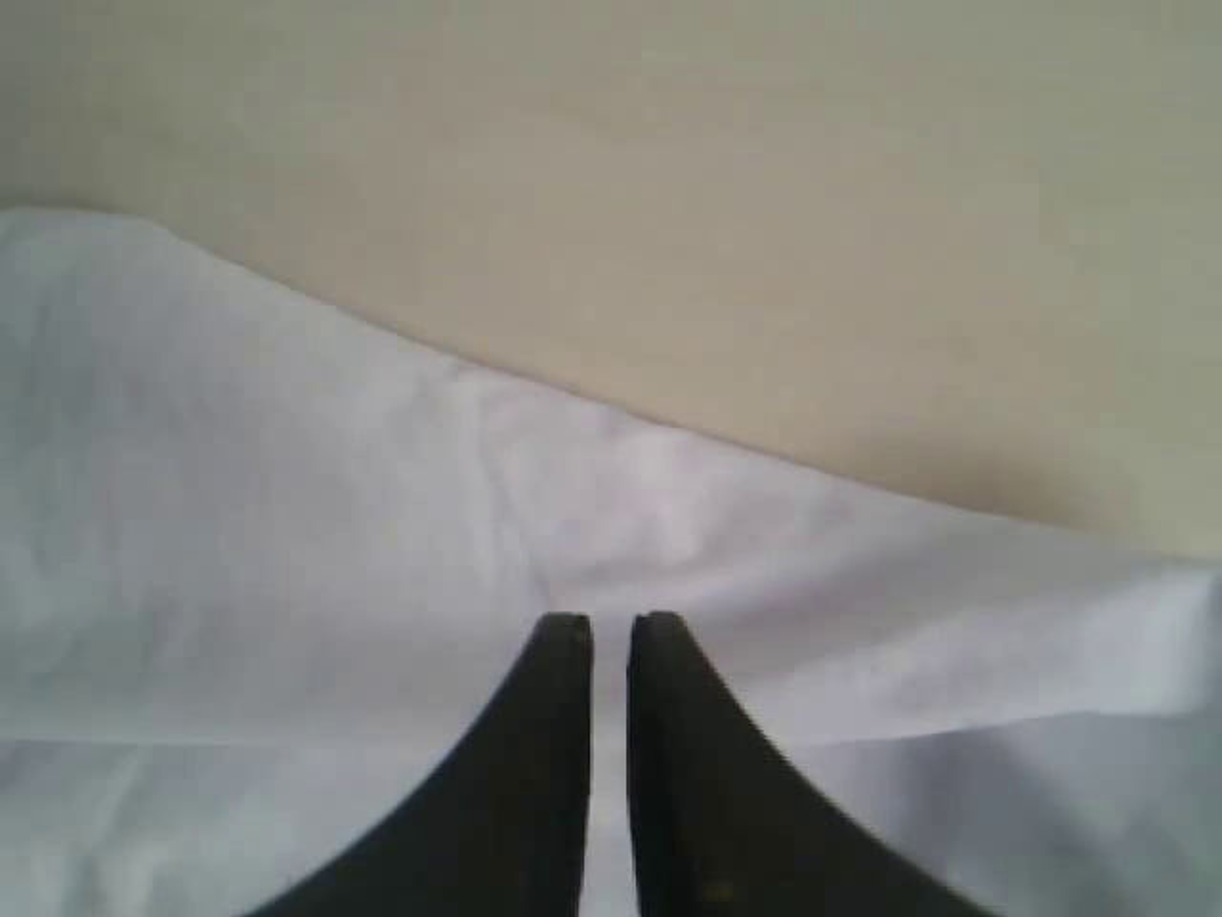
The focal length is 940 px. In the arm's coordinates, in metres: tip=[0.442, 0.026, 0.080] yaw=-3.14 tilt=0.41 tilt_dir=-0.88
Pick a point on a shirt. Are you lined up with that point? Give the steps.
Shirt: pixel (289, 480)
Going straight down, the gripper lands at: (714, 539)
Gap right in the picture ≈ -0.111 m
Gap up in the picture ≈ 0.009 m
Picture right, in the arm's axes = (cos(yaw), sin(yaw)) = (cos(-3.14), sin(-3.14)) = (-1.000, -0.002)
Picture up, in the arm's axes = (-sin(yaw), cos(yaw)) = (0.002, -1.000)
Move = gap right * picture right + gap up * picture up = -0.111 * (-1.000, -0.002) + 0.009 * (0.002, -1.000) = (0.111, -0.009) m
Goal = tip + move = (0.442, 0.026) + (0.111, -0.009) = (0.553, 0.017) m
Length of the move = sqrt(0.111^2 + (-0.009)^2) = 0.111 m
Lined up (within 0.02 m)? 0.111 >= 0.02, so no
